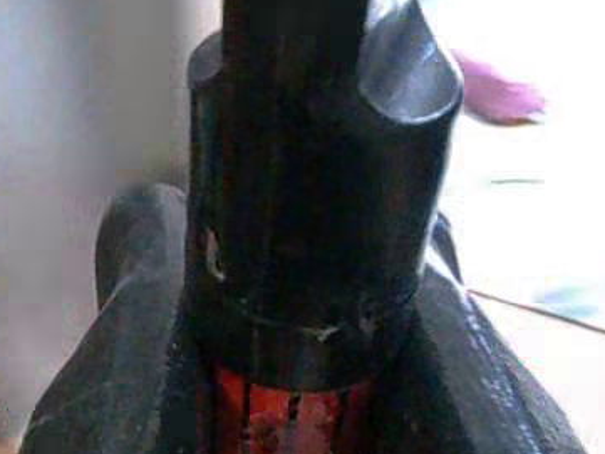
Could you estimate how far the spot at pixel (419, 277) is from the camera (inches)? The distance from the camera to the spot at pixel (419, 277) is 2.6 inches.
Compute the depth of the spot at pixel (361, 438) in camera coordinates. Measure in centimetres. Measured from the camera, the spot at pixel (361, 438) is 7.9 centimetres away.
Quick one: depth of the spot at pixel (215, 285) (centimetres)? Along the camera's viewing axis, the spot at pixel (215, 285) is 6.4 centimetres out.
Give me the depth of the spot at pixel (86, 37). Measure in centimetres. The camera sees the spot at pixel (86, 37) at a depth of 78.0 centimetres.
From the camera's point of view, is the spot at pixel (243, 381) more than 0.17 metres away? No
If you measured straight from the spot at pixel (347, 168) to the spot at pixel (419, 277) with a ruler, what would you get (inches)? The Euclidean distance from the spot at pixel (347, 168) to the spot at pixel (419, 277) measures 0.7 inches.
